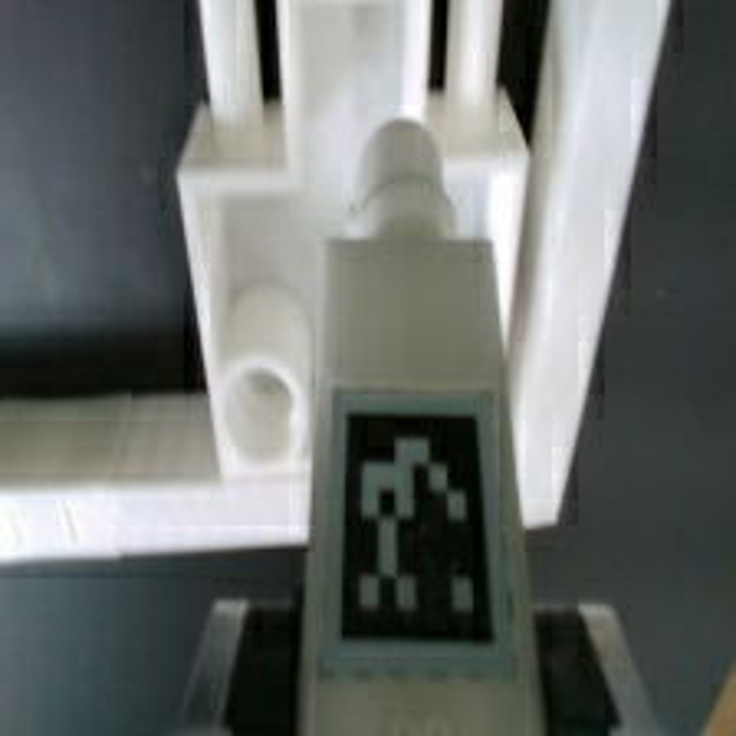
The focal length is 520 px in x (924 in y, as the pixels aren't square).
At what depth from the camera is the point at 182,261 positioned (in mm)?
192

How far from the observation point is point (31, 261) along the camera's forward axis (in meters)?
0.188

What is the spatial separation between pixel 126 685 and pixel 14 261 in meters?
0.150

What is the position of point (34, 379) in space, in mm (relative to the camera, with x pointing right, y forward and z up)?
(-134, 206, -4)

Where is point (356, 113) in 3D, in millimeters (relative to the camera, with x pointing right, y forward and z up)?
(-6, 176, 48)

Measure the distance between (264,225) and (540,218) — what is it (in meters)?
0.096

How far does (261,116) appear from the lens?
0.162m

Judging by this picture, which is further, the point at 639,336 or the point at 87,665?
the point at 87,665

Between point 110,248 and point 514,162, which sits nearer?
point 514,162

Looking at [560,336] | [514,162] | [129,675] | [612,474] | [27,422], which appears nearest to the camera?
[514,162]

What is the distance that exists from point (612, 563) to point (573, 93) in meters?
0.174

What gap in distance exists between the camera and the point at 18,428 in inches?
8.01

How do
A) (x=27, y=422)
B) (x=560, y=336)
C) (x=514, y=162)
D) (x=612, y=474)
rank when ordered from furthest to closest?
1. (x=612, y=474)
2. (x=27, y=422)
3. (x=560, y=336)
4. (x=514, y=162)

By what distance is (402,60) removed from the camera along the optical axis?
17.0cm

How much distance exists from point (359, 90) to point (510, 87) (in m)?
0.051

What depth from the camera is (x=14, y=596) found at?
0.823 ft

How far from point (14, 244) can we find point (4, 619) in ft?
0.428

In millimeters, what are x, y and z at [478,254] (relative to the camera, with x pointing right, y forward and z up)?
(18, 87, 10)

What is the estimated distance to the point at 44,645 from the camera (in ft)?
0.870

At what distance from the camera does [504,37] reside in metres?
0.170

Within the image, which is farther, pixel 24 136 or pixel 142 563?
pixel 142 563

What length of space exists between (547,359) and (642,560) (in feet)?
0.424

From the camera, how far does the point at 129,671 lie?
0.277 m
